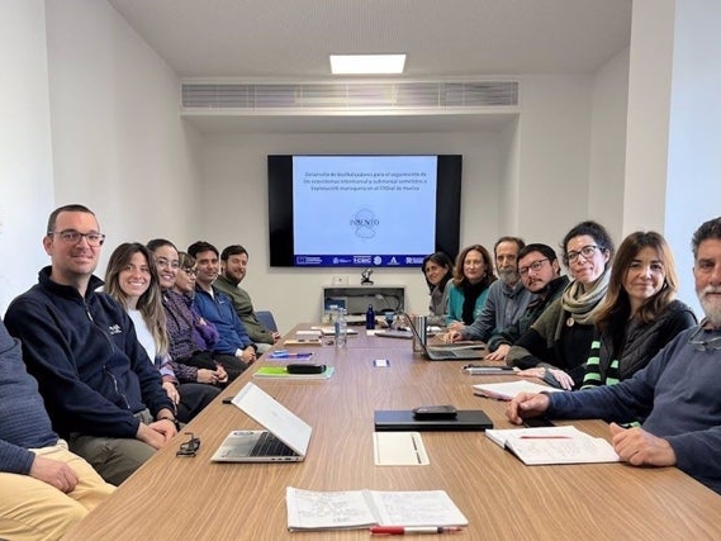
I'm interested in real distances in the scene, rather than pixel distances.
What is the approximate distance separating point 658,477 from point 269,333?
11.7 feet

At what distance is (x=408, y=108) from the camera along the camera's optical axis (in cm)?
506

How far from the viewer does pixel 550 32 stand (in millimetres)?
4025

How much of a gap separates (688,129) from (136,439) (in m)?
2.96

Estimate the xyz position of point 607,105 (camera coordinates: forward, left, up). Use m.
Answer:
(4.73, -2.24, 1.49)

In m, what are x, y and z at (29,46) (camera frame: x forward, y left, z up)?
(2.43, 1.56, 1.06)

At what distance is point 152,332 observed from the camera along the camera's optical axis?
274 centimetres

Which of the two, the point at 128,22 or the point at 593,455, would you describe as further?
the point at 128,22

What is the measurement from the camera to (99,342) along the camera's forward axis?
6.58 ft

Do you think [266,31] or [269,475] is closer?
[269,475]

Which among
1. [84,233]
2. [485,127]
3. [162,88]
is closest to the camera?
[84,233]

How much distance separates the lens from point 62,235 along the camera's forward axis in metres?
1.98

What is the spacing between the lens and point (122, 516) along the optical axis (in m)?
1.00

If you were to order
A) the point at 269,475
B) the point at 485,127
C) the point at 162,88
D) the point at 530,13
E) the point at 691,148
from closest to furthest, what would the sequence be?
the point at 269,475 → the point at 691,148 → the point at 530,13 → the point at 162,88 → the point at 485,127

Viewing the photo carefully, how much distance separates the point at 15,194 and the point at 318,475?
6.57 ft

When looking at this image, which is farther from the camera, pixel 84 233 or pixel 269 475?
pixel 84 233

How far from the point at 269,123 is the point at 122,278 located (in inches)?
124

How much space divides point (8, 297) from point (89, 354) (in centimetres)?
58

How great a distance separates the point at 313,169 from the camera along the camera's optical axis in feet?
18.8

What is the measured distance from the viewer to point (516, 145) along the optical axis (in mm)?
5170

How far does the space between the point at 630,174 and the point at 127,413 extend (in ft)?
9.46

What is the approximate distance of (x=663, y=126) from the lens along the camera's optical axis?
9.00ft

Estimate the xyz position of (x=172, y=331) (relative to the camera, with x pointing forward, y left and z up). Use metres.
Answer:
(3.11, 1.13, -0.37)
